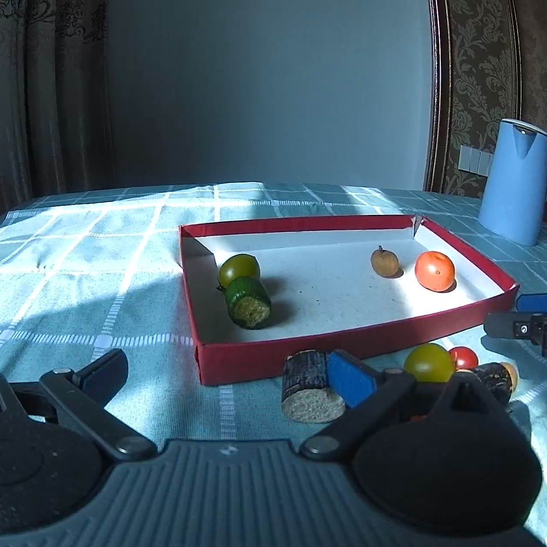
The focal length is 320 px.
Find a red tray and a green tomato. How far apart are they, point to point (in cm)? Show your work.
Red tray: at (329, 299), depth ≈ 27.0 cm
Green tomato: at (243, 264), depth ≈ 26.4 cm
Offset in the image plane ≈ 8.1 cm
Depth offset = 27.0 - 26.4 = 0.6 cm
Straight-line distance = √(offset in the image plane² + depth offset²) = √(8.1² + 0.6²) = 8.1 cm
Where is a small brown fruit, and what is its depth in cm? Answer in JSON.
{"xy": [385, 262], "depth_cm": 30.2}
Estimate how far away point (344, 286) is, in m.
0.287
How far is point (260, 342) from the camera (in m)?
0.174
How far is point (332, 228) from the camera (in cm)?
36.5
